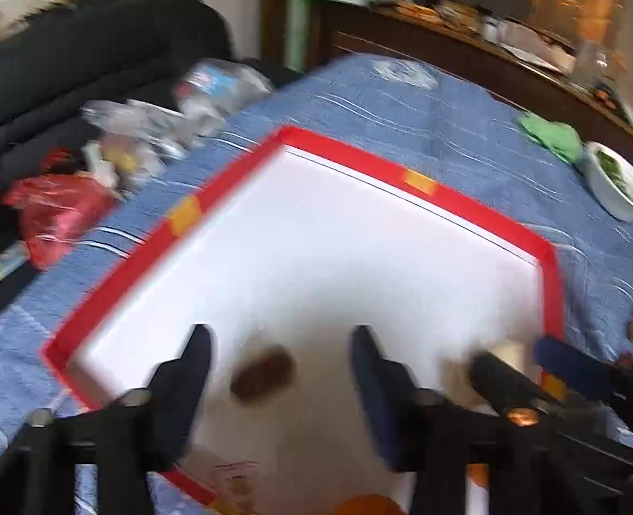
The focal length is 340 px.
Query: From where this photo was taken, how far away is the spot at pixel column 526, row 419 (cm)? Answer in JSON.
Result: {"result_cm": 6.8}
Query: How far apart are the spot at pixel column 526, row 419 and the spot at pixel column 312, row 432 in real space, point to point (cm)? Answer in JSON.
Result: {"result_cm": 10.1}
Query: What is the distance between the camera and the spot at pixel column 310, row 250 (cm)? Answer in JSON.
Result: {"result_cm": 21.4}
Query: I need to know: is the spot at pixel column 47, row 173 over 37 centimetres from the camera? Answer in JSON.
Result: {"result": true}
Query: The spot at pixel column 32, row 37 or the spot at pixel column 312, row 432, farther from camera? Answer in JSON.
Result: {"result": "spot at pixel column 32, row 37"}
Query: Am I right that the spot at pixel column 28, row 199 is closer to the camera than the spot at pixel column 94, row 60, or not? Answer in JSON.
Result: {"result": true}
